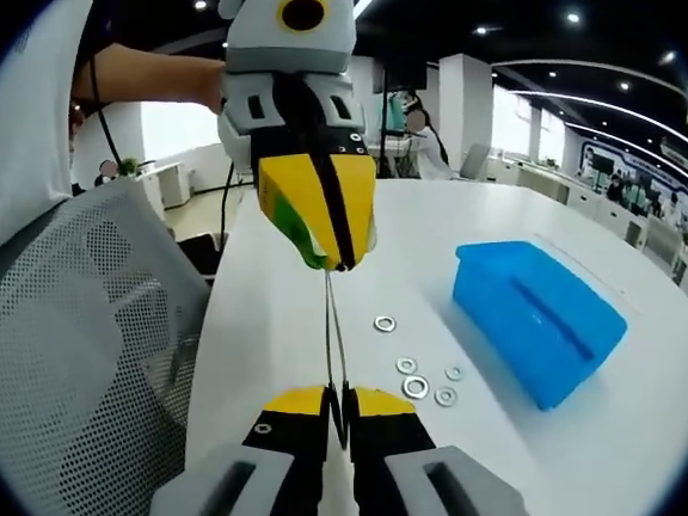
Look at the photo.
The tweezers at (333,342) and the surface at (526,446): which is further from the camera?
tweezers at (333,342)
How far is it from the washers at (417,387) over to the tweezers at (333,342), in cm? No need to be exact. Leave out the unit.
7
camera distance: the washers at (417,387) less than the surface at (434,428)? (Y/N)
N
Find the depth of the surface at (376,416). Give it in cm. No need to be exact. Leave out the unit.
8
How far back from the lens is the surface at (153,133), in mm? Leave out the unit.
3096
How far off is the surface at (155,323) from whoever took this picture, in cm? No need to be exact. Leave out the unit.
18
